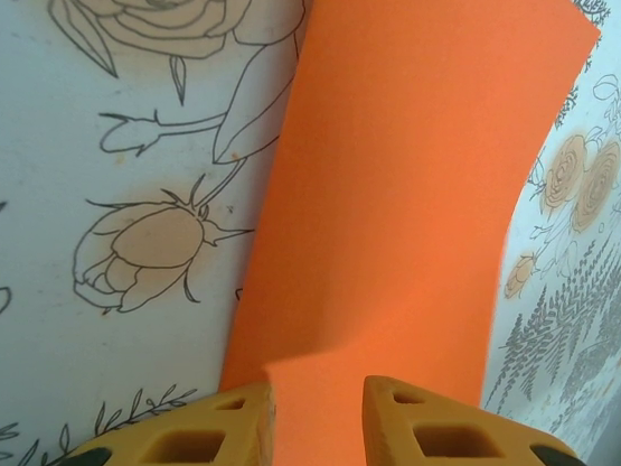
1 in — is the spot at pixel column 168, row 38 closer than that to the camera?
Answer: no
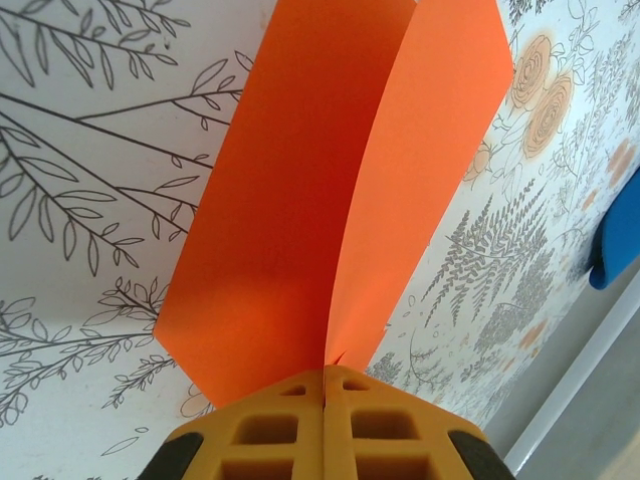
3.8 in — is the spot at pixel column 122, row 30 closer than that to the camera?
Answer: yes
